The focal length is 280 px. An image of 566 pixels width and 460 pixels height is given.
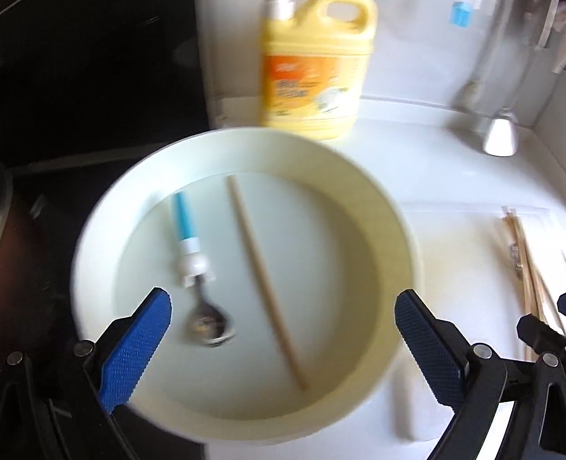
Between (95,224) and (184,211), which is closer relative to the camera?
(95,224)

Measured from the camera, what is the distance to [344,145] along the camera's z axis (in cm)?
39.9

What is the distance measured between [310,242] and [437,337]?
20.6cm

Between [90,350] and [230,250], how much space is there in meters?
0.205

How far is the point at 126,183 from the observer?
24.5 cm

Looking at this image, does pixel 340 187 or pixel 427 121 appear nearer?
pixel 340 187

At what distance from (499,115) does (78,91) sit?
0.685 metres

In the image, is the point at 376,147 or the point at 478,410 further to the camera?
the point at 376,147

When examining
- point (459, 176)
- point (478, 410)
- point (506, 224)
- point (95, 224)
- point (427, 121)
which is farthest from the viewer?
point (427, 121)

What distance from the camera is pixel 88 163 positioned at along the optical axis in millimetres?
361

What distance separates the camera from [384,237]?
10.00 inches

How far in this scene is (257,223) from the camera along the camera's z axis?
286 millimetres

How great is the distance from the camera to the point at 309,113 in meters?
0.349

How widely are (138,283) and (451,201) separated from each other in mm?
403

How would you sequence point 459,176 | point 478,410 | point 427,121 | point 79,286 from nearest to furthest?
point 478,410
point 79,286
point 459,176
point 427,121

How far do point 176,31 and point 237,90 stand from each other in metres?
0.166

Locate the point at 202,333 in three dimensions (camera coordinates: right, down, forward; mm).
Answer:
(-68, 89, 221)

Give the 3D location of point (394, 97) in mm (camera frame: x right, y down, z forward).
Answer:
(195, -229, 423)

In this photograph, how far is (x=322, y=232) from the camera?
285 millimetres

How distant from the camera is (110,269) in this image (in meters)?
0.237

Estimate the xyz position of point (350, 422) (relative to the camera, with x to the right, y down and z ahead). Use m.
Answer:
(0.060, 0.173, 0.202)

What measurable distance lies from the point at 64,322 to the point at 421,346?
271mm

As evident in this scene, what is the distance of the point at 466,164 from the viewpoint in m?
0.397
